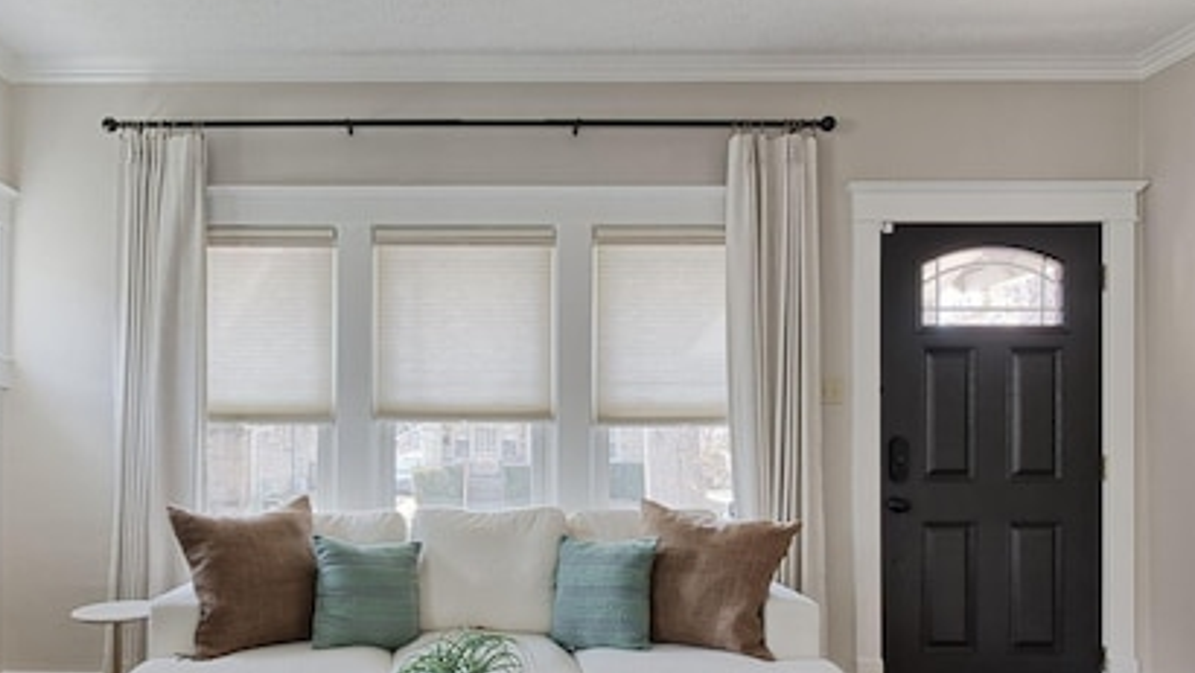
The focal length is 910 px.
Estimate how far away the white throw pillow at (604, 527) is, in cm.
348.6
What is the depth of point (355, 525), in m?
3.480
